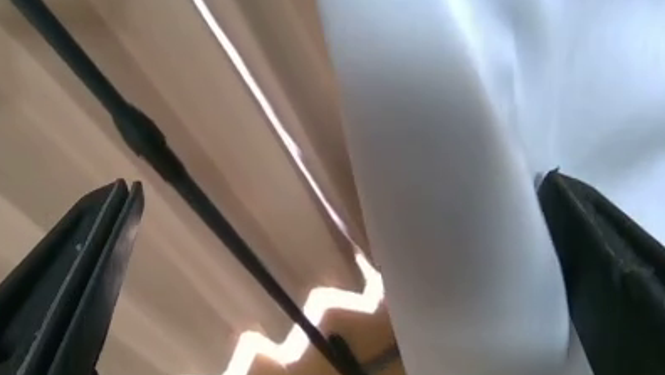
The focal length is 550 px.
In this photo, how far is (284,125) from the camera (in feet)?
3.087

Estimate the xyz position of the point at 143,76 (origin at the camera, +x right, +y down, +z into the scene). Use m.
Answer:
(-0.288, -0.168, 0.823)

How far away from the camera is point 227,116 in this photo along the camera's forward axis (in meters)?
0.898

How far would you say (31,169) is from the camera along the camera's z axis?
79.4 centimetres

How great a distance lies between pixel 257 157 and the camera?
97.3 cm

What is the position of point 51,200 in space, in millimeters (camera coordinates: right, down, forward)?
(-445, 21, 833)

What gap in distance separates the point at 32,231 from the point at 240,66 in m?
0.421

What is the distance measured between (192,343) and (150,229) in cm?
36.8

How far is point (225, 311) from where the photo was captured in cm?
120.0

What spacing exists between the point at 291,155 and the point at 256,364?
0.603 metres

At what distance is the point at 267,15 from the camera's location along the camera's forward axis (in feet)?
2.718

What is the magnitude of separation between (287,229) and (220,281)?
0.174 m

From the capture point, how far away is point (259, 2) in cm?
81.1

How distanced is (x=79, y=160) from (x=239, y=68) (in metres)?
0.287

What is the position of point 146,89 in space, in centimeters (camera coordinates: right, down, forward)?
(-28.7, -14.9, 83.3)

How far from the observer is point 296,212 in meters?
1.093

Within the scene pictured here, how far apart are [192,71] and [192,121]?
10.1 centimetres

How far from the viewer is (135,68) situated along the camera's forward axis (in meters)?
0.811
